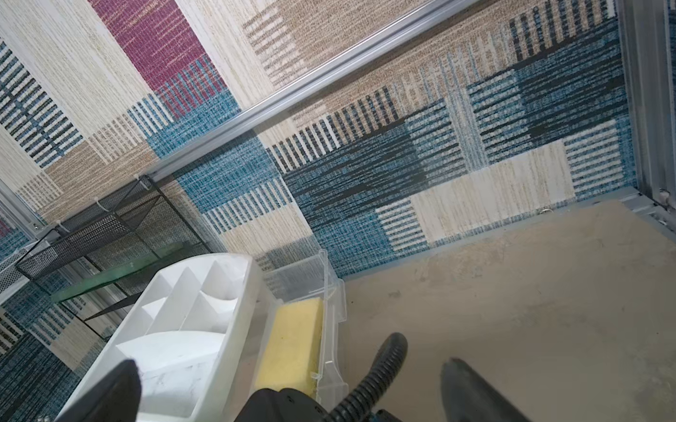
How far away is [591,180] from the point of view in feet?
2.05

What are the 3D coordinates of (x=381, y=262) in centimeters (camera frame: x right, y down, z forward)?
(9.0, 10.4, 74.1)

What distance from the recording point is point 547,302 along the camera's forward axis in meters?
0.51

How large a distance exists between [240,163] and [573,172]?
600 millimetres

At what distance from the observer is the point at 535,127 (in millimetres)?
587

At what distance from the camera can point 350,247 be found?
727 millimetres

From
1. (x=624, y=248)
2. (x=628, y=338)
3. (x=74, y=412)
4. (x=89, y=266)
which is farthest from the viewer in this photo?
(x=89, y=266)

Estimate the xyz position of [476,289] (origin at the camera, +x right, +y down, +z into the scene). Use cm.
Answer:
(21.8, 11.8, 56.8)

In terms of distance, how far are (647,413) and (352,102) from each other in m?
0.50

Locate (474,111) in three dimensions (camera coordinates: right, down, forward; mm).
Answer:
(224, -157, 578)

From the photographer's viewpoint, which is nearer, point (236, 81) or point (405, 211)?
point (236, 81)

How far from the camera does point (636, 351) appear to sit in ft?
1.39

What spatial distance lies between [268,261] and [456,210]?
1.383 feet

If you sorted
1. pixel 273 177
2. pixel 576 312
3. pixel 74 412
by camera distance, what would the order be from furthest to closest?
pixel 273 177 > pixel 576 312 > pixel 74 412

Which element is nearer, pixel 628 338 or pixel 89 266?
pixel 628 338

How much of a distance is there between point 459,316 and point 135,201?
25.37 inches

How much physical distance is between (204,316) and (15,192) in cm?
67.9

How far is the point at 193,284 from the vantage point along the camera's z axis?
1.565 ft

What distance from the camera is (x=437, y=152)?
61.6 centimetres

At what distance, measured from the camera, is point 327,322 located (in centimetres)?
40.6

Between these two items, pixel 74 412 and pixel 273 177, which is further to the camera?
pixel 273 177

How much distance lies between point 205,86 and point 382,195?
15.32 inches

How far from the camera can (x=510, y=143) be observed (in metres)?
0.60
